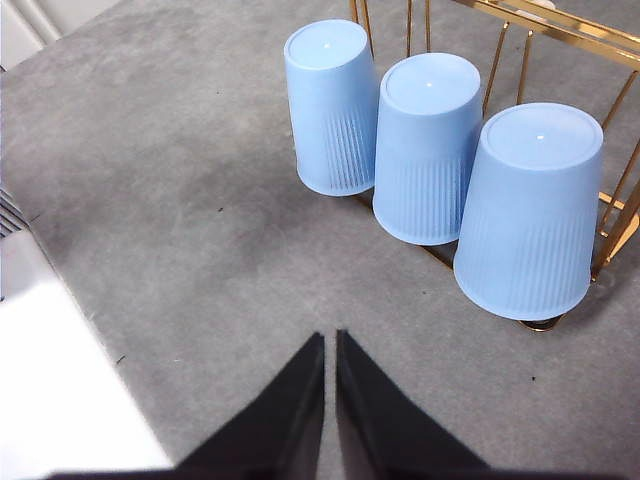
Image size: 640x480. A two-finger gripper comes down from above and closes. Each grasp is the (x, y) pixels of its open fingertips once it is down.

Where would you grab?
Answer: [[446, 179], [627, 198]]

